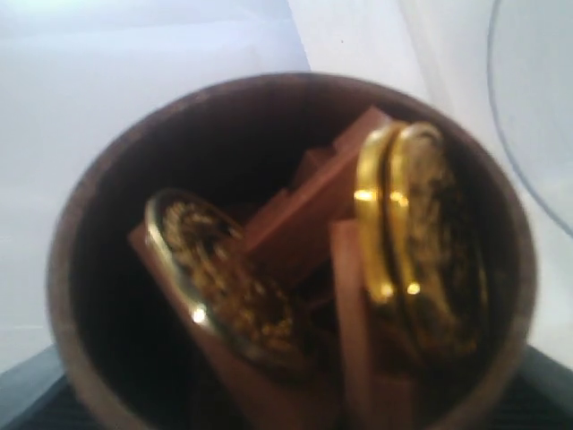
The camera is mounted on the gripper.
Query: Depth comparison between the surface at 98,121 and the surface at 372,361: which is farther?
Result: Depth comparison of the surface at 98,121 and the surface at 372,361: the farther is the surface at 98,121.
Query: Camera distance of the surface at 188,61?
Result: The distance from the camera to the surface at 188,61 is 61.5 cm.
Query: Depth to the surface at 46,56, please.
Result: The image puts the surface at 46,56 at a depth of 58.2 cm.
Query: What's the distance to the surface at 70,174 from the camera position?
Result: Seen from the camera, the surface at 70,174 lies at a depth of 53.6 cm.
Query: Tell me which of the surface at 229,379 and the surface at 149,22 sits nearer to the lens.
Result: Between the surface at 229,379 and the surface at 149,22, the one more in the foreground is the surface at 229,379.
Query: Determine the distance from the surface at 98,121 to the surface at 70,174.
Result: The surface at 98,121 and the surface at 70,174 sit about 7.8 cm from each other.
Query: Estimate the real-world distance between the surface at 46,56 and the surface at 372,361.
Result: The real-world distance between the surface at 46,56 and the surface at 372,361 is approximately 64.2 cm.
Query: Next, the distance between the surface at 229,379 and the surface at 149,22.
Result: From the surface at 229,379 to the surface at 149,22 it is 64.1 cm.
